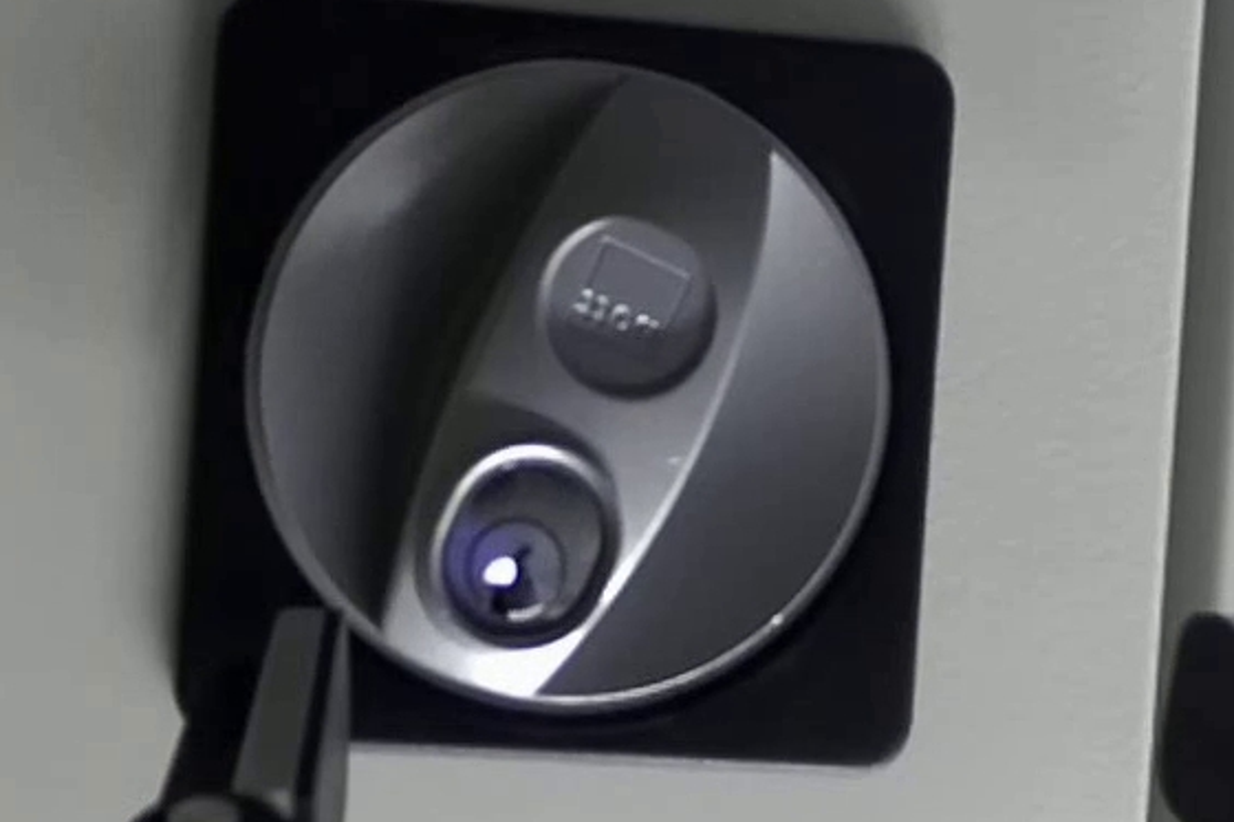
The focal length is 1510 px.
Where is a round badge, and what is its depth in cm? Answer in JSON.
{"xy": [629, 305], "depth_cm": 16.5}
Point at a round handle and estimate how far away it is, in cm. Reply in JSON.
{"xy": [569, 386], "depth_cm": 16.3}
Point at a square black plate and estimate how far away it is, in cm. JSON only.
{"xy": [869, 137], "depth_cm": 17.9}
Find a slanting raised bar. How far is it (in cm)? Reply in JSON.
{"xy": [695, 181], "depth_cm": 16.9}
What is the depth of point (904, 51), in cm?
18.0
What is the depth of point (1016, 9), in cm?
18.5
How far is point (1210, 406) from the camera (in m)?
0.188
